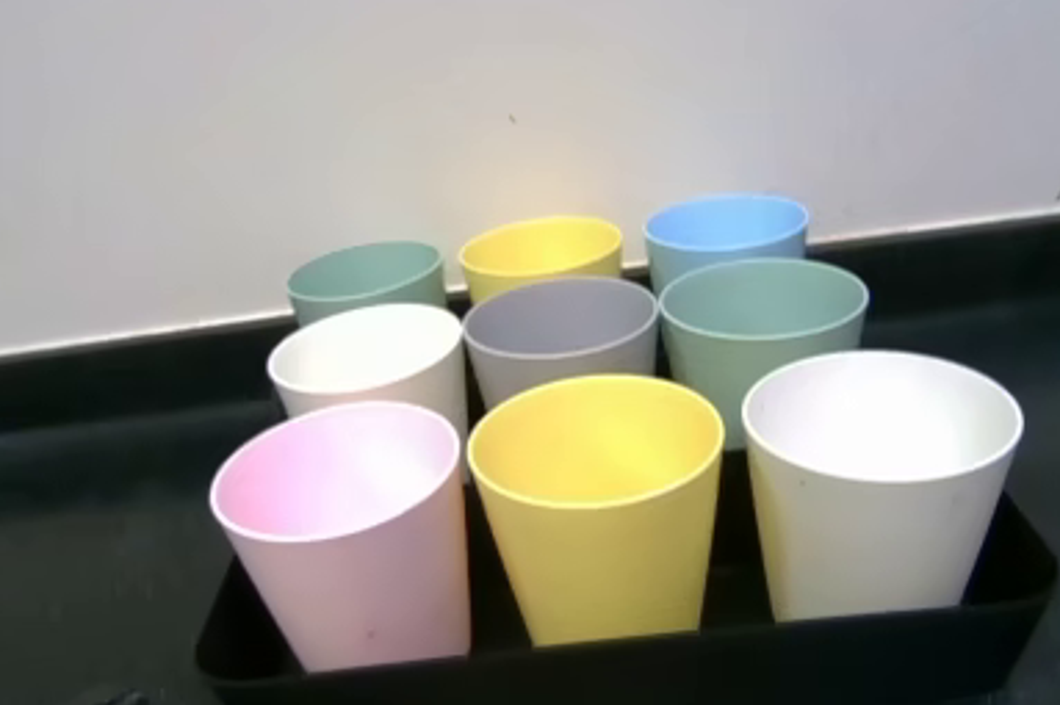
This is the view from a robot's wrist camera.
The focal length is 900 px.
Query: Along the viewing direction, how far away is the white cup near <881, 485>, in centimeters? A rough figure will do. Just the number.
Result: 23
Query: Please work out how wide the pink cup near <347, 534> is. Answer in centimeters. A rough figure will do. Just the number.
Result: 7
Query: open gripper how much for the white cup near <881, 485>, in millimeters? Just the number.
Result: 67
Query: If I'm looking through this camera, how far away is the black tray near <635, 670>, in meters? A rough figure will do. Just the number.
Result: 0.26
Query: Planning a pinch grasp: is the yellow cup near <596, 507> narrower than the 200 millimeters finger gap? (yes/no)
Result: Yes.
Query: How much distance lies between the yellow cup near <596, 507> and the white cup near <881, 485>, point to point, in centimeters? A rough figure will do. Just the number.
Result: 7
